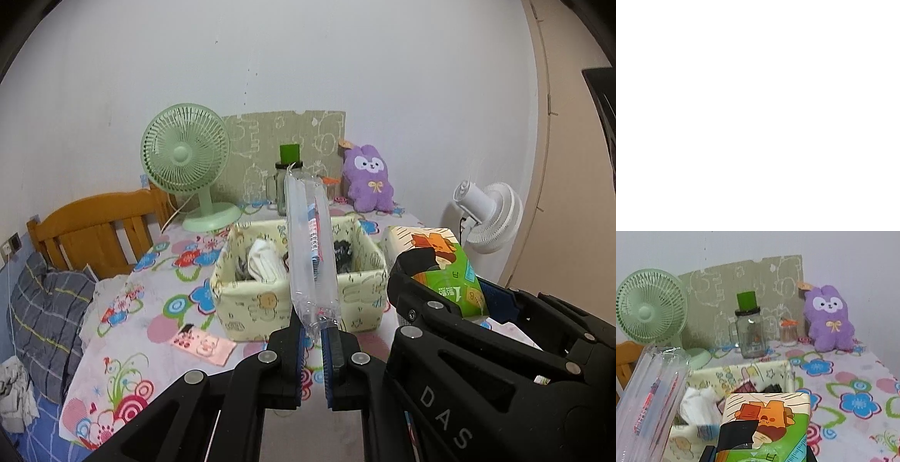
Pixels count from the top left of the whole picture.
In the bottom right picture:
the surface at (870, 306) distance from lens - 69.7 cm
the surface at (713, 404) distance from lens - 31.6 cm
the table near (894, 423) distance from lens - 29.8 cm
the surface at (895, 381) distance from lens - 41.3 cm
the surface at (701, 252) distance from lens - 66.1 cm
